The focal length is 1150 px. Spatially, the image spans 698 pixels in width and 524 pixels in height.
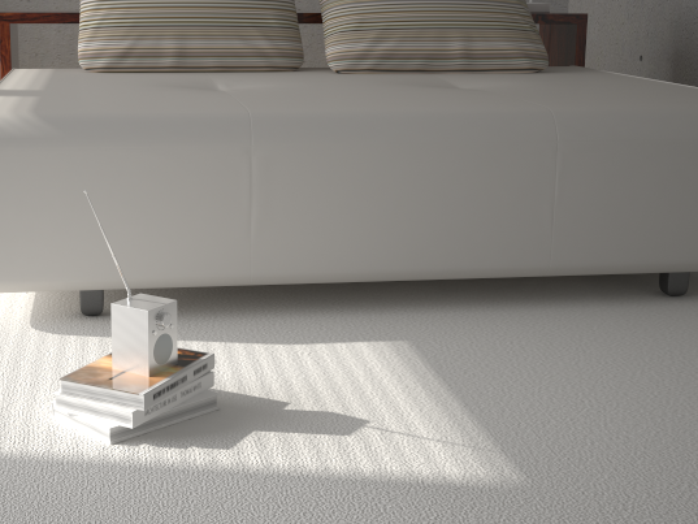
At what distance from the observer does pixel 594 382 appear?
2489mm

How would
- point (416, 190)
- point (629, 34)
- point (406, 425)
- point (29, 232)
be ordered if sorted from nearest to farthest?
point (406, 425), point (29, 232), point (416, 190), point (629, 34)

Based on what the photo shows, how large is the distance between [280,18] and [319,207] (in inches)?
54.9

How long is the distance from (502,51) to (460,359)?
1.73 m

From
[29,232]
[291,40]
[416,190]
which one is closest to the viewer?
[29,232]

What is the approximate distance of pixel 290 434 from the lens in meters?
2.16

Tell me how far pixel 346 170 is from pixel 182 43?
4.33ft

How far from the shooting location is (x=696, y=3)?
15.7 feet

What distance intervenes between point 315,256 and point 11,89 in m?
1.10

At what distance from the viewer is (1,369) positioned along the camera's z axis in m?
2.45

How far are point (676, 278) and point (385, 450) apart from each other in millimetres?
1366

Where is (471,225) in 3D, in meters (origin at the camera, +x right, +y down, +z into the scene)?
(0.30, -0.09, 2.92)

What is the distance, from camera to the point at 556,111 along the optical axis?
2.95 metres

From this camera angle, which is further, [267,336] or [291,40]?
[291,40]

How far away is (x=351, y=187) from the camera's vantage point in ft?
9.28

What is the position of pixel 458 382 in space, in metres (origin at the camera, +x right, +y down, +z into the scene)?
(0.23, 0.25, 2.46)

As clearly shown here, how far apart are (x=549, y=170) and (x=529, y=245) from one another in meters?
0.19

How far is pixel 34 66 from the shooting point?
21.0 ft

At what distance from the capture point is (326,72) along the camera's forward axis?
403 centimetres

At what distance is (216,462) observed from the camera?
202 centimetres

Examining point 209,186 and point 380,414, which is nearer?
point 380,414

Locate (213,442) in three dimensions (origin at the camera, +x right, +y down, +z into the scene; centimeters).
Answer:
(-25, 33, 211)

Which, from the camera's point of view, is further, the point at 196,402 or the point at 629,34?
the point at 629,34
